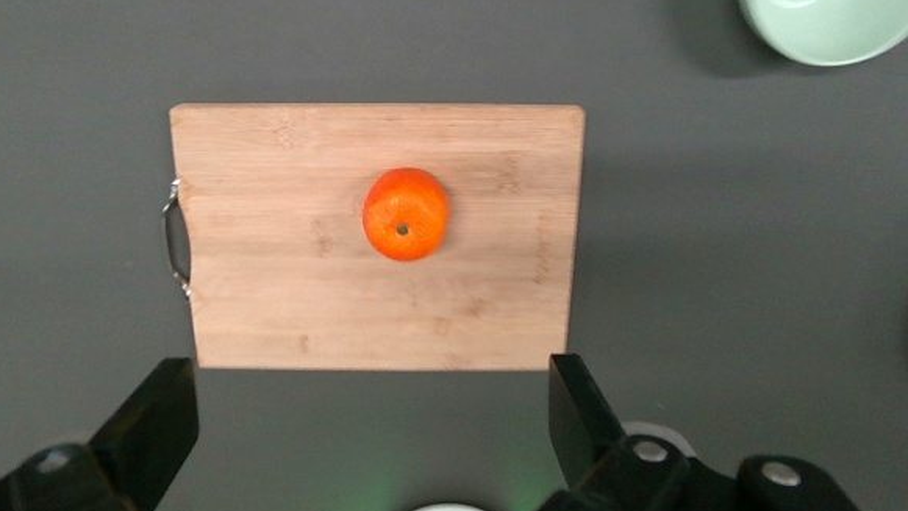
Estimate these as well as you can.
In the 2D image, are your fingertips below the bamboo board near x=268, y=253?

Yes

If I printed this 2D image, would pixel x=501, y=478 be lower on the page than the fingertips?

Yes

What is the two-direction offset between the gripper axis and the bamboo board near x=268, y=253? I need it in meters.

0.11 m left, 0.04 m down

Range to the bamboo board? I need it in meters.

Approx. 0.52 m

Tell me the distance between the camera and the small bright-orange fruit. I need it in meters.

Approx. 0.45 m

